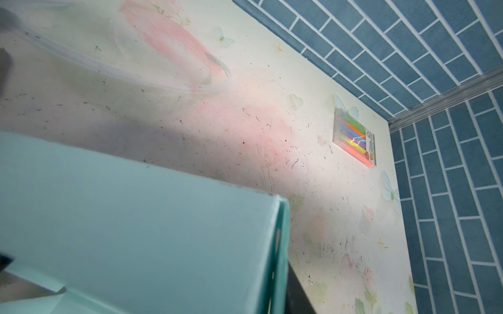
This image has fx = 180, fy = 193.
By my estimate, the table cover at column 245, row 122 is thirty-two centimetres from the camera.
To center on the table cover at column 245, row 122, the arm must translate left.
